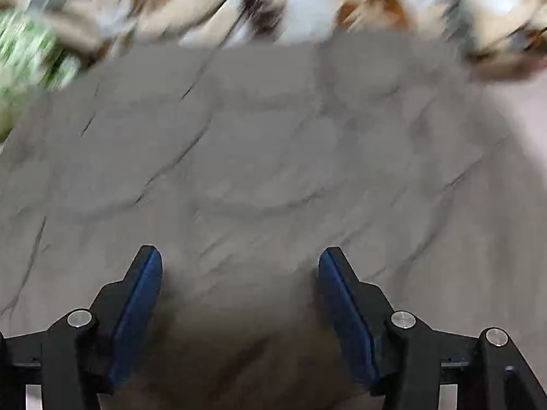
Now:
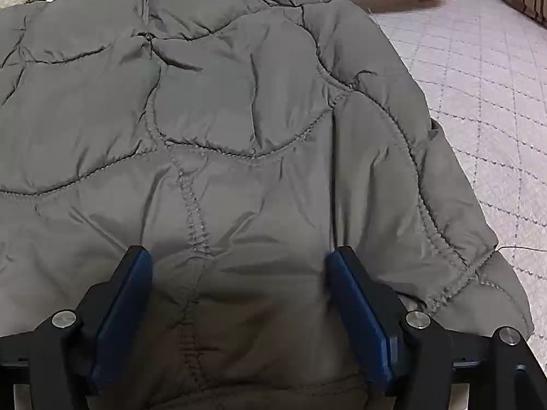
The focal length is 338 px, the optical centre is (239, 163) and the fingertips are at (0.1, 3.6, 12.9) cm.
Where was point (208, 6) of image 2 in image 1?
[378, 74]
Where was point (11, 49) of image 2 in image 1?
[189, 86]
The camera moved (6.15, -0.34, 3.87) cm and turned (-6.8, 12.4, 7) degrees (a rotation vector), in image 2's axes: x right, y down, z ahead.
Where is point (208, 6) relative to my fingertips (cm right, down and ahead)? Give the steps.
In image 1: (378, 74)
Lens distortion: too large to triangulate
Depth by eye ≈ 19.5 cm
Right of the camera ≈ -1.9 cm
Down from the camera ≈ -9.9 cm
Offset = (right, down, depth) - fingertips = (-1.9, -9.9, 19.5) - (0.1, 3.6, 12.9) = (-2.0, -13.5, 6.6) cm
Would the fingertips close on that exact spot? no
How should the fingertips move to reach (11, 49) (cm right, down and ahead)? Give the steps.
In image 1: (189, 86)
Lens distortion: too large to triangulate
Depth by eye ≈ 18.4 cm
Right of the camera ≈ -15.7 cm
Down from the camera ≈ -7.9 cm
Offset = (right, down, depth) - fingertips = (-15.7, -7.9, 18.4) - (0.1, 3.6, 12.9) = (-15.8, -11.5, 5.5) cm
Would the fingertips close on that exact spot? no
